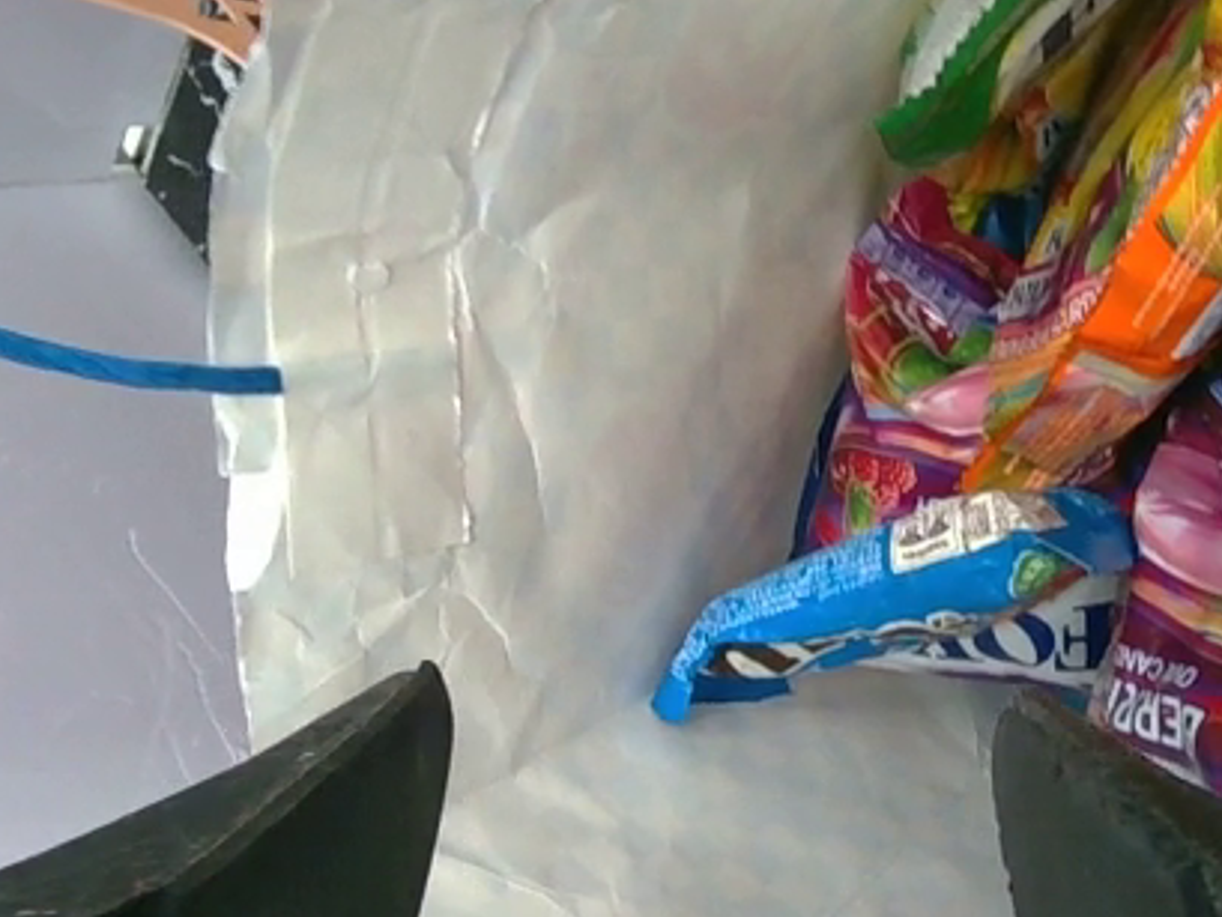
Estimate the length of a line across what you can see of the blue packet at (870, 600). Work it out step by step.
Real size ≈ 10.6 cm
Edges: (694, 628), (1131, 559)
Apparent size = √((1131 - 694)² + (628 - 559)²) = 442 px
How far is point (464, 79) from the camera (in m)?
0.205
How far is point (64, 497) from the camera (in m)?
0.513
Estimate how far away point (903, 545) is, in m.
0.266
